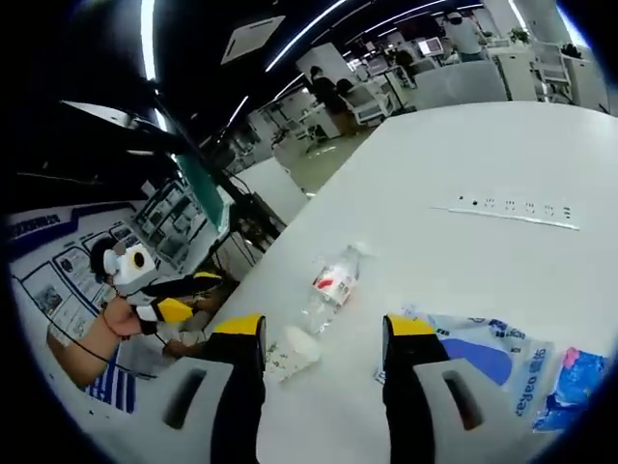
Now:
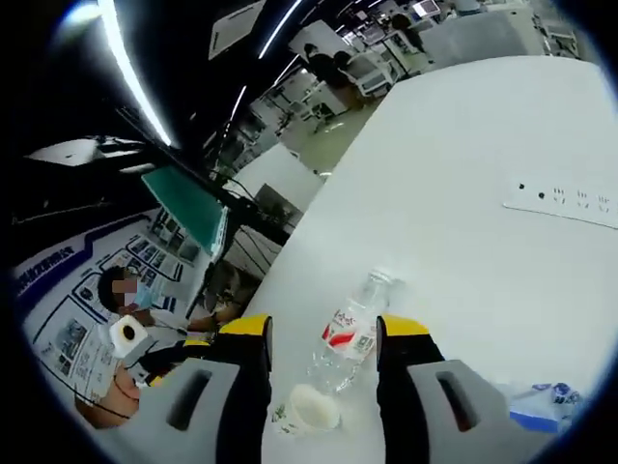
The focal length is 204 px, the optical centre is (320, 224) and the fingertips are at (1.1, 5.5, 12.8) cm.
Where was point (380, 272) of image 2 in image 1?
[356, 245]
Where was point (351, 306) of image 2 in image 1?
[334, 266]
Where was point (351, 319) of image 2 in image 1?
[332, 269]
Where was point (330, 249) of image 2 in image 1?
[318, 239]
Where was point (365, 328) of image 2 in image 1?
[343, 276]
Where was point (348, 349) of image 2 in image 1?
[330, 290]
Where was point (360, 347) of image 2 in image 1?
[340, 289]
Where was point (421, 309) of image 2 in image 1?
[383, 279]
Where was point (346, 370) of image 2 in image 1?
[328, 311]
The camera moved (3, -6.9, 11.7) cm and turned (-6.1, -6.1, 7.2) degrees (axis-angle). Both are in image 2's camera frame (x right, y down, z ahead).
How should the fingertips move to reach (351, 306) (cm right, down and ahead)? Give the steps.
Same point in image 1: (334, 266)
Lens distortion: too large to triangulate
Depth by eye ≈ 21.2 cm
Right of the camera ≈ 3.5 cm
Down from the camera ≈ 9.1 cm
Offset = (right, down, depth) - fingertips = (3.5, 9.1, 21.2) - (1.1, 5.5, 12.8) = (2.4, 3.6, 8.4) cm
Would the fingertips close on that exact spot? no
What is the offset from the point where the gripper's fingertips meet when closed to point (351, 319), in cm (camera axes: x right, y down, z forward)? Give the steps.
Same point in image 1: (332, 269)
Lens distortion: too large to triangulate
Depth by eye ≈ 20.0 cm
Right of the camera ≈ 3.3 cm
Down from the camera ≈ 10.1 cm
Offset = (right, down, depth) - fingertips = (3.3, 10.1, 20.0) - (1.1, 5.5, 12.8) = (2.2, 4.6, 7.2) cm
Would the fingertips close on that exact spot? no
